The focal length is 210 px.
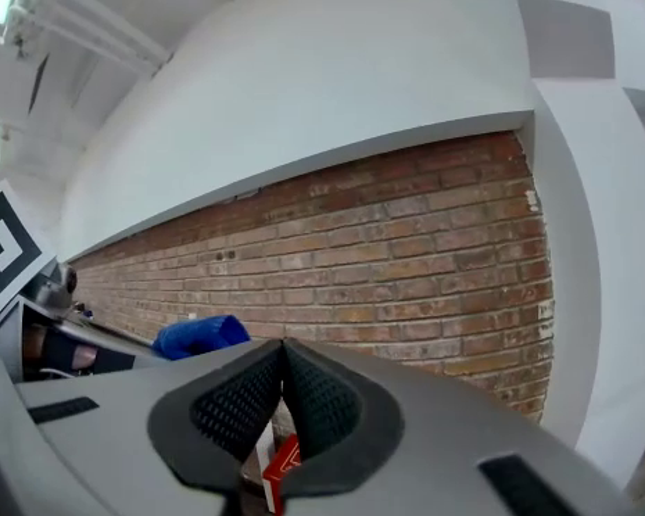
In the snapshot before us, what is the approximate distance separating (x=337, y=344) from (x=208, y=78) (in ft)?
4.407

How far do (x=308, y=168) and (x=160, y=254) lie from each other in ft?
3.244

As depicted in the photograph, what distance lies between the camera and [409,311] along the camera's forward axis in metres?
0.615

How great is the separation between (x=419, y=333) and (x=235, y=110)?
102.4 cm

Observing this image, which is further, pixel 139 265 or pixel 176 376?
pixel 139 265

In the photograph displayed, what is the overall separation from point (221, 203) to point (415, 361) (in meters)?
0.951

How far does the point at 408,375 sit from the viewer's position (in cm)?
7.7

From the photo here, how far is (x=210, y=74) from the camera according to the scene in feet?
2.411

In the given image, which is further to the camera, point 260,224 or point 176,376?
point 260,224

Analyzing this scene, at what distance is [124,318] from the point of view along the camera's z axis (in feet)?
3.666

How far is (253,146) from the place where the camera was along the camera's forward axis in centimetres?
62.6

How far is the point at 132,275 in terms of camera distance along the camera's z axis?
1.084 metres

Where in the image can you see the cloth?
[197,334]

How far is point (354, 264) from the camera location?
668 millimetres

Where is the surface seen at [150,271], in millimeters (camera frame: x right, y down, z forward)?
(-1027, 107, 1010)

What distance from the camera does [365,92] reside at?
51.2 cm

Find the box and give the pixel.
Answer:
(280,469)

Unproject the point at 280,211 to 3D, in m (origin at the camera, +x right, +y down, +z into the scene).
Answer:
(-0.151, -0.172, 0.749)

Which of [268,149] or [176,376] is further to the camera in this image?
[268,149]
